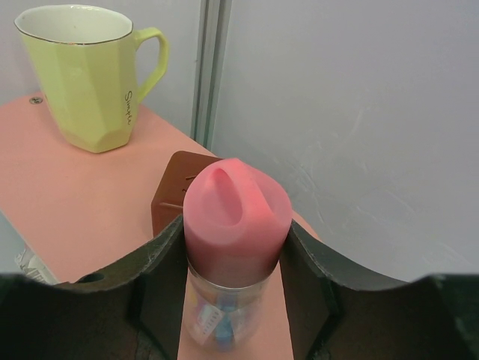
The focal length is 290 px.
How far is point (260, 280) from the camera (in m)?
0.122
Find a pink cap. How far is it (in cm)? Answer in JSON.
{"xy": [236, 210], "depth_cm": 10.6}
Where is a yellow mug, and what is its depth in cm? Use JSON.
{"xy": [82, 46], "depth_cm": 20.3}
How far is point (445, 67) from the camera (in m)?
0.221
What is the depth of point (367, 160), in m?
0.298
